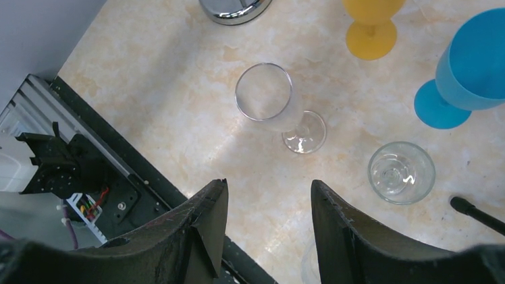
1. If the picture were flipped upside down, would the blue goblet seen at (498, 59) be above the black rod seen at (460, 204)?
no
2. If objects in the photo were listed from top to bottom, which of the black rod seen at (460, 204) or the blue goblet seen at (498, 59) would come later?
the black rod
3. From which side should air be blown at the blue goblet seen at (498, 59) to move it away from the photo's middle, left or right?
left
4. Relative to the black rod seen at (460, 204), is a leftward gripper move in the camera view a move toward or away from it?
away from
5. Relative to the black rod seen at (460, 204), is a leftward gripper move in the camera view a move toward or away from it?
away from
6. One statement says the blue goblet seen at (498, 59) is right of the image centre; another says it is left. Which should be rejected, the first or the second?
the second
